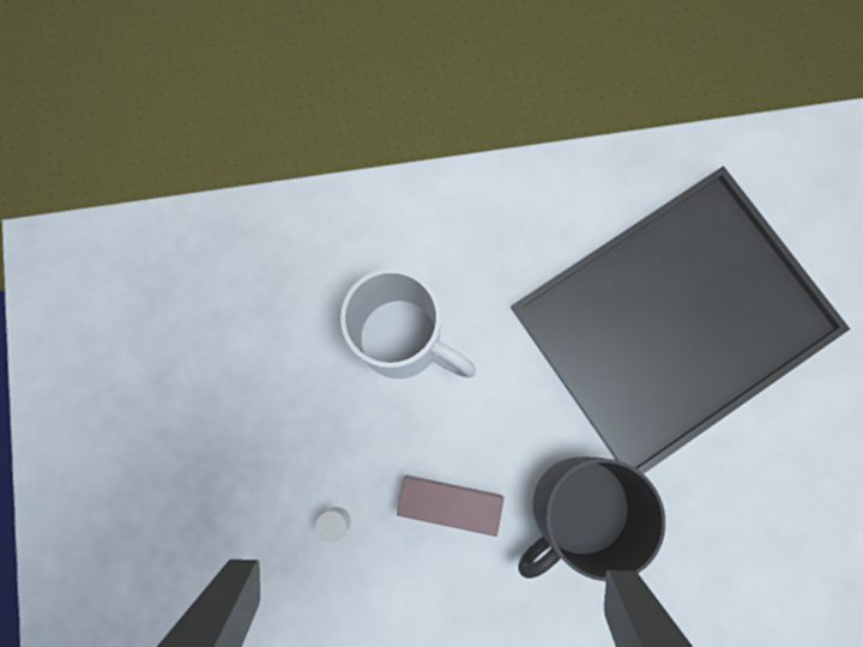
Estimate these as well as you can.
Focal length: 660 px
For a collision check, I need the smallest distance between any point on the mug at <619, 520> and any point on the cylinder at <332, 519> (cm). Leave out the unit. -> 13.6
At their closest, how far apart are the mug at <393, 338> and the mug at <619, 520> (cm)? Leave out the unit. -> 9.6
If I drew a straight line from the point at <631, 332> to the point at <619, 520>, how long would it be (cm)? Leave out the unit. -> 15.8
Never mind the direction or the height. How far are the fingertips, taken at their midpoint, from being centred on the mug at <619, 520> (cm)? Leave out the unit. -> 12.4
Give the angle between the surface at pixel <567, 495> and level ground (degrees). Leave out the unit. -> 0
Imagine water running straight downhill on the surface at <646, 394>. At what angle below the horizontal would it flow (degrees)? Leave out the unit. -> 0
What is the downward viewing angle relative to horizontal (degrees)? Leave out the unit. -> 81
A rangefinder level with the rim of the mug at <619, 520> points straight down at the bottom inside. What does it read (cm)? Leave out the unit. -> 8.0
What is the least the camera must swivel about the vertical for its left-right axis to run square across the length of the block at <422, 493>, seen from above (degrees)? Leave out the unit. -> 76
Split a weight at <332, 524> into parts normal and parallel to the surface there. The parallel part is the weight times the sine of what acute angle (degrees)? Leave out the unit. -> 0
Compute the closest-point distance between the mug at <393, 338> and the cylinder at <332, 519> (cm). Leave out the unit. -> 11.5
